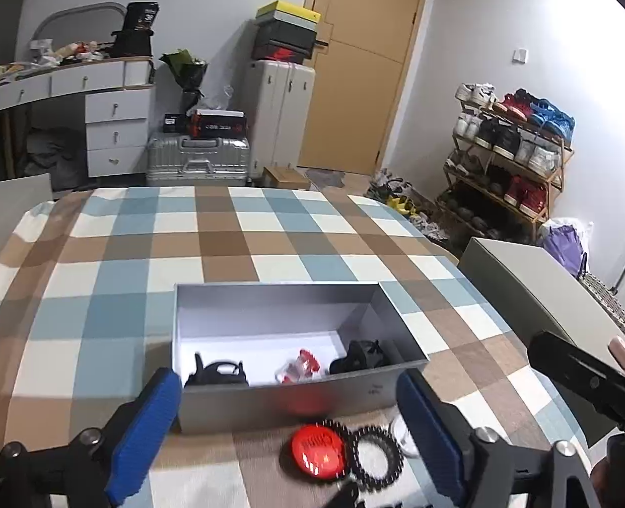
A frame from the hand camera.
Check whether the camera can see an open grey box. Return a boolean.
True
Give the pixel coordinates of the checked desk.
(96,310)
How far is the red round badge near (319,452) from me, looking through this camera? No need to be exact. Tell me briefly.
Close to 18 centimeters.
